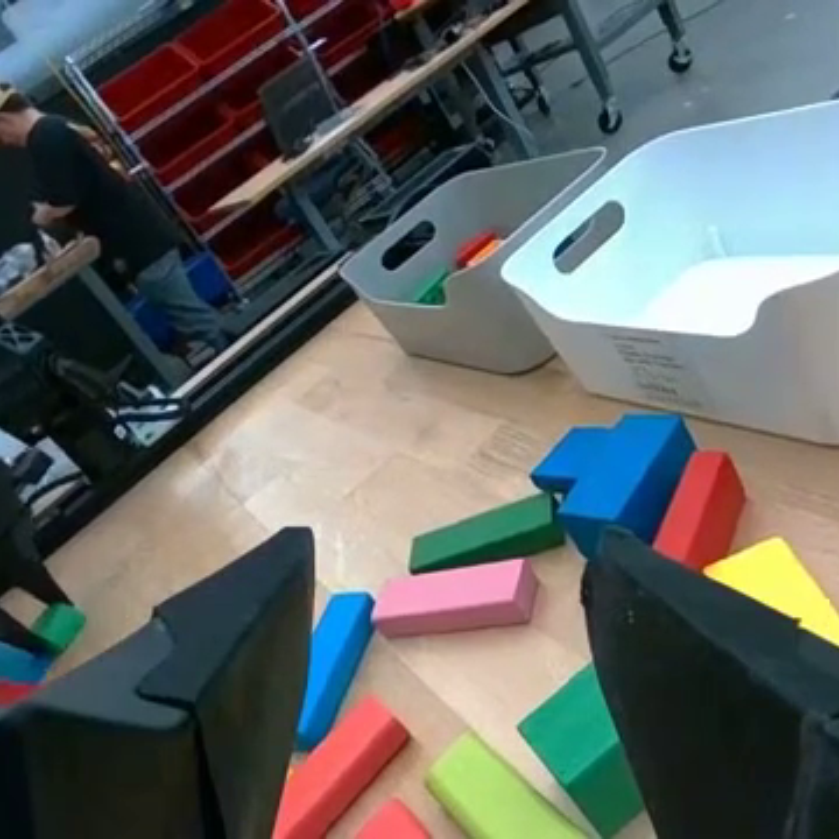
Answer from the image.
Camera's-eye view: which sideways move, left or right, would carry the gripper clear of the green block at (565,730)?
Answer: Left.
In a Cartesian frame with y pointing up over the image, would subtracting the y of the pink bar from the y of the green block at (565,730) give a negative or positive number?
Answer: Negative.
